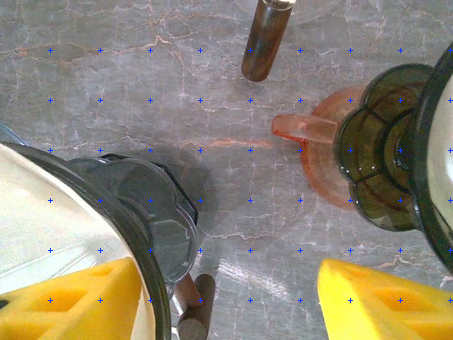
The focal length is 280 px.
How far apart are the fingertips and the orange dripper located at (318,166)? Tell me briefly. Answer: The fingertips are 16 cm from the orange dripper located at (318,166).
